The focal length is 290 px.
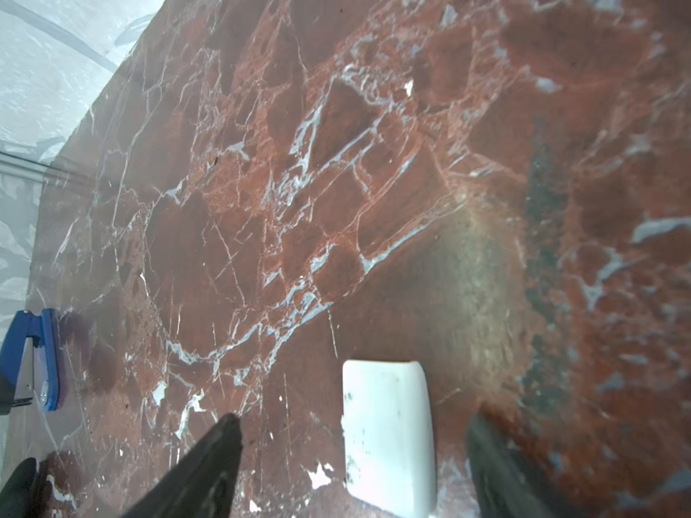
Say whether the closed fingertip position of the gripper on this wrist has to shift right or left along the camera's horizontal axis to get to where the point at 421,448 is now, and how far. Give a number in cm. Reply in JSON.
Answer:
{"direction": "right", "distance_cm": 2.6}

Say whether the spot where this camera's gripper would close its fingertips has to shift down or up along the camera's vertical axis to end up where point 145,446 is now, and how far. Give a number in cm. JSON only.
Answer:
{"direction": "down", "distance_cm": 8.2}

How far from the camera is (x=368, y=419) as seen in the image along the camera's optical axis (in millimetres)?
115

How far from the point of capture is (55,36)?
1.268ft

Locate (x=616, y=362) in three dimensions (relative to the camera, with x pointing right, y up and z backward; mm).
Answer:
(74, -27, -79)

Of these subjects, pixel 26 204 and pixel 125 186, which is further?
pixel 26 204

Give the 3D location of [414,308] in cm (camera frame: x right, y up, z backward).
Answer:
(2.7, -1.8, -11.4)

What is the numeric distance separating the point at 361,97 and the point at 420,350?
0.371 ft

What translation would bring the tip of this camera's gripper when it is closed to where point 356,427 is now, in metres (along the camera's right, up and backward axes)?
(0.004, -0.013, -0.024)

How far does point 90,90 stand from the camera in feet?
1.53

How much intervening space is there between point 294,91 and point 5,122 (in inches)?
26.46

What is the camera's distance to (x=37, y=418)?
1.338ft

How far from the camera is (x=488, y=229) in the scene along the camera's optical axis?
0.10 m

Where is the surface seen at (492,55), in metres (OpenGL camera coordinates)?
(0.055, 0.071, -0.109)

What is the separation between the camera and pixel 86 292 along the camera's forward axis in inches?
13.80

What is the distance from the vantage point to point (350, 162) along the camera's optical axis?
0.467 feet

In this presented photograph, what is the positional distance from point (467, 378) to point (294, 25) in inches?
8.07

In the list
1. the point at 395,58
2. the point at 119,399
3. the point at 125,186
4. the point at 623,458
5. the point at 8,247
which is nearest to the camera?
the point at 623,458

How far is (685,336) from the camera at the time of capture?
72 mm

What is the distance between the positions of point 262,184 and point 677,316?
18.1 cm

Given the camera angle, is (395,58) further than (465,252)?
Yes

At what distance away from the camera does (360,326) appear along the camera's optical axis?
0.13 metres

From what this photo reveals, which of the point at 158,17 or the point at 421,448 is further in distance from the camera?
the point at 158,17

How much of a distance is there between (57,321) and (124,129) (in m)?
0.27

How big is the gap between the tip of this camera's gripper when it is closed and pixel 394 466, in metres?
0.03

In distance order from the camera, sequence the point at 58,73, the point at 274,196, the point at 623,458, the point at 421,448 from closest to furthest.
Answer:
the point at 623,458, the point at 421,448, the point at 274,196, the point at 58,73

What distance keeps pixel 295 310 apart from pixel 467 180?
0.322 feet
